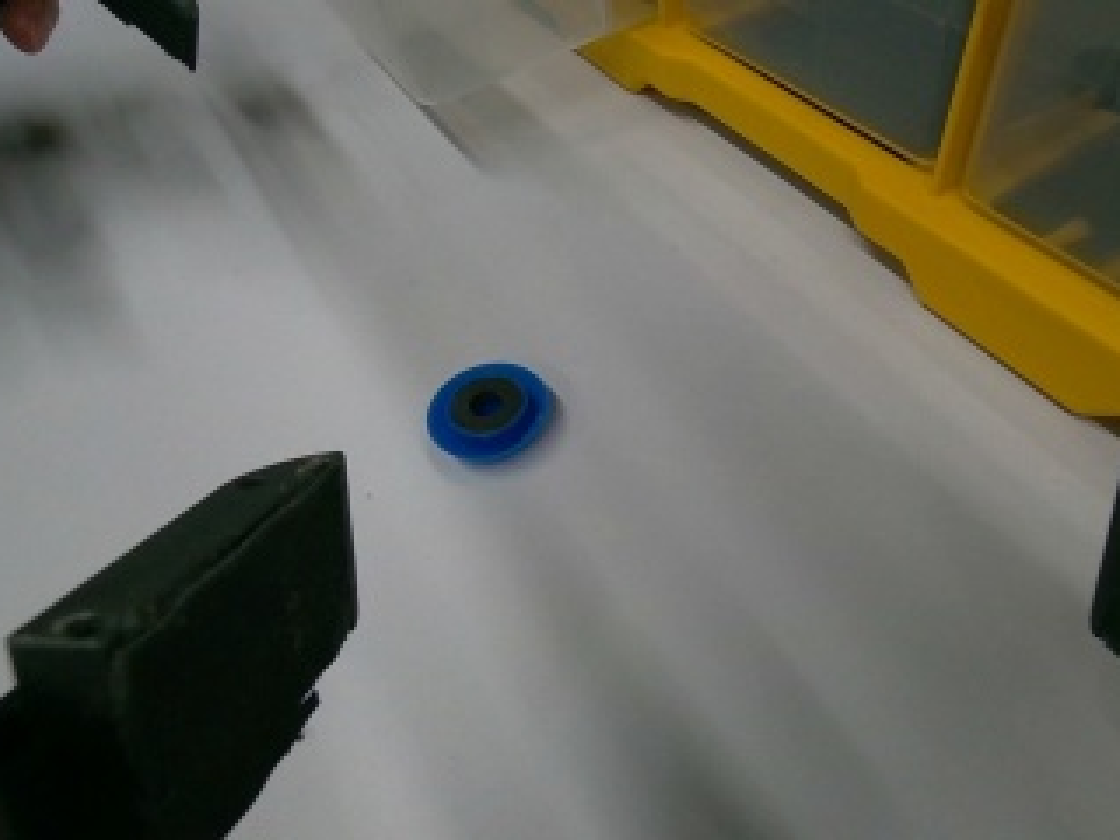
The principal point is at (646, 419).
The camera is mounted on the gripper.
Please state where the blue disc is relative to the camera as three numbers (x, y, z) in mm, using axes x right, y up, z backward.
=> (-38, 2, -187)
